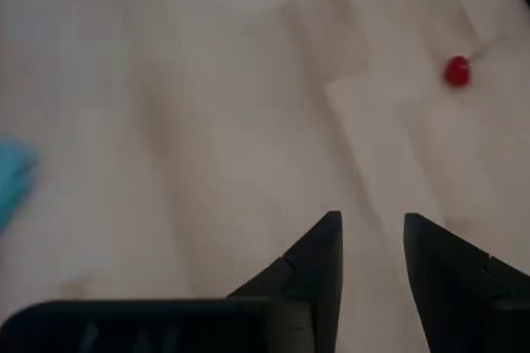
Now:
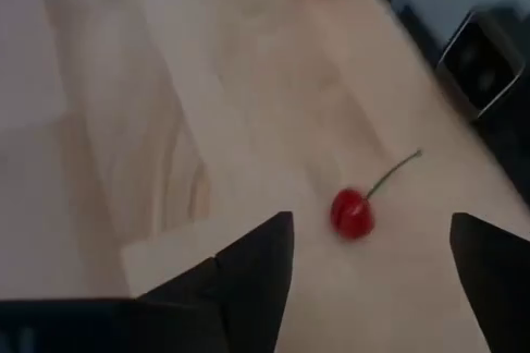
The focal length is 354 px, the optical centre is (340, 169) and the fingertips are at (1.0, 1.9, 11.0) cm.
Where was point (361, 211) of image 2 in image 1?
[466, 69]
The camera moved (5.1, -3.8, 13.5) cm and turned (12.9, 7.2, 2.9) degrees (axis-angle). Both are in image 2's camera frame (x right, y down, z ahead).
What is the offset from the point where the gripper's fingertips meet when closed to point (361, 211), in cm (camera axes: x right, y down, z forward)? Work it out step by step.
In image 1: (466, 69)
Lens distortion: small
With the camera's turn undone = (466, 69) rotated by (-12.9, -7.2, -2.9) degrees = (411, 149)
Shift in y = 149 − 211 = -62 px
Pixels from centre = 149 − 169 = -20 px
Depth = (focal length × move down − pixels from centre × move ahead) ÷ shift = (354 × (-3.8) − (-20) × 13.5) ÷ (-62) = (-1345.2 − (-270)) ÷ (-62) = -1075.2 ÷ (-62) = 17.3 cm
Right of the camera = (x − centre x) × depth ÷ focal length = (361 − 340) × 17.3 ÷ 354 = 1.0 cm
Down from the camera = (y − centre y) × depth ÷ focal length = (211 − 169) × 17.3 ÷ 354 = 2.1 cm
From the fingertips = (right, down, depth) − fingertips = (1.0, 2.1, 17.3) − (1.0, 1.9, 11.0) = (0.0, 0.2, 6.3) cm
Between the fingers? no
